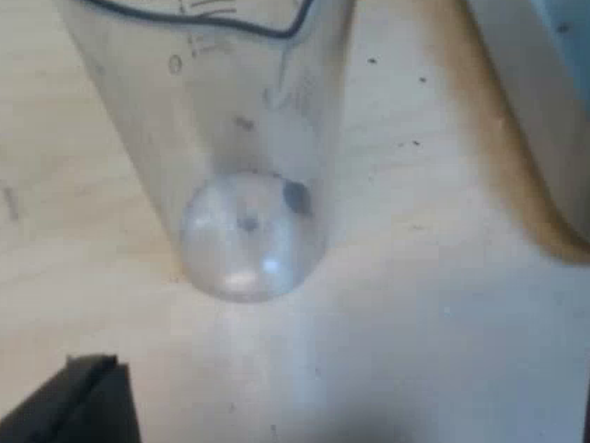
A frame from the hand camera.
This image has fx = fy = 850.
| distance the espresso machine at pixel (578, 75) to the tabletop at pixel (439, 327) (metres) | 0.072 |
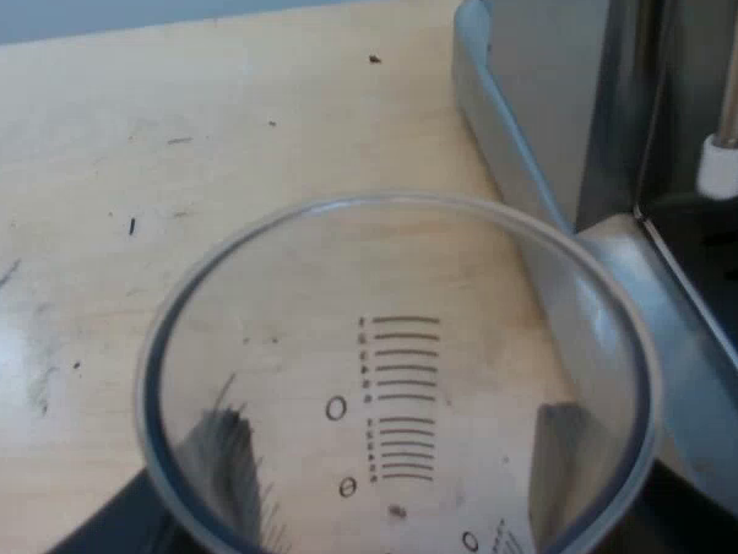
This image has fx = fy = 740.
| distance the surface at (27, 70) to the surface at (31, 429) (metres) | 0.275 |
